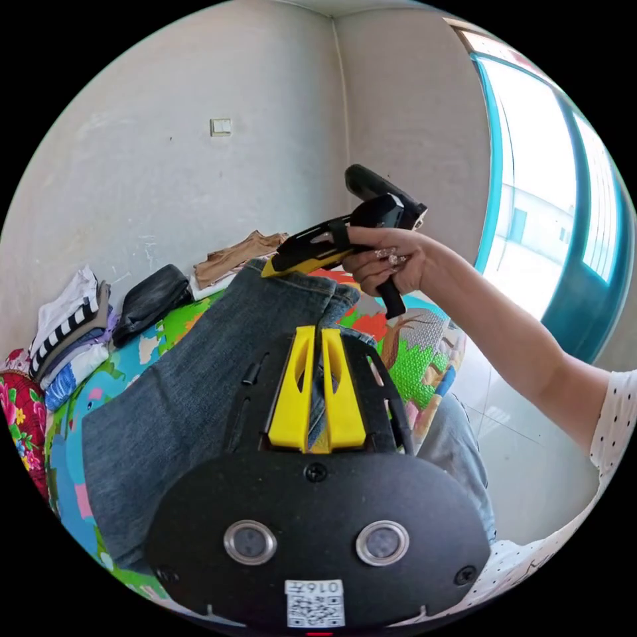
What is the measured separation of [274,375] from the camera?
0.280 ft

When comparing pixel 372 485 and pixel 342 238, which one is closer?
pixel 372 485

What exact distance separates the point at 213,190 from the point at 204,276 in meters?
0.519

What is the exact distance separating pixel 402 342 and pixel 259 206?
3.668ft

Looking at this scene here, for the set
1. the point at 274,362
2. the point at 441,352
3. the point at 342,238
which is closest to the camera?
the point at 274,362

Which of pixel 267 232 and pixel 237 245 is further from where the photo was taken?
pixel 267 232

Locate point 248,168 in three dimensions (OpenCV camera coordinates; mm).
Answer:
(-405, -886, 791)

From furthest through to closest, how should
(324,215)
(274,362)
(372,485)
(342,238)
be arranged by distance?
(324,215)
(342,238)
(274,362)
(372,485)

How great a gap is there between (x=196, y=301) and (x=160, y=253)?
0.427 metres

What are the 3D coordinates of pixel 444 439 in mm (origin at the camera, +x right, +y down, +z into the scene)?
(259, 237, 293)

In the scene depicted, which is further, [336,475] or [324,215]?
[324,215]

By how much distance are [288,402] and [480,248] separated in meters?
1.696

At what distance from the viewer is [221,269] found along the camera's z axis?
2.233 feet

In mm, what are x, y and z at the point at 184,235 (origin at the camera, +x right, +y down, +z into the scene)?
(-690, -454, 735)

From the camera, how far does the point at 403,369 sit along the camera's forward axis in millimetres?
326

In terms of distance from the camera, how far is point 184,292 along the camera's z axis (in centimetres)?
58.4

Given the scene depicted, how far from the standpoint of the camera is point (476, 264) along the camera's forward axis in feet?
3.706

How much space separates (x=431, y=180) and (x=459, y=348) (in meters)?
1.404

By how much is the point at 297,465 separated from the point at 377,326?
15.68 inches

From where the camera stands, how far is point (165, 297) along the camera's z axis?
51.5cm

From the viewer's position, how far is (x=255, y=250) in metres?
0.754

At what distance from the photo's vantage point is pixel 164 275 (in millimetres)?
627

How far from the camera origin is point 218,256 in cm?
77.5
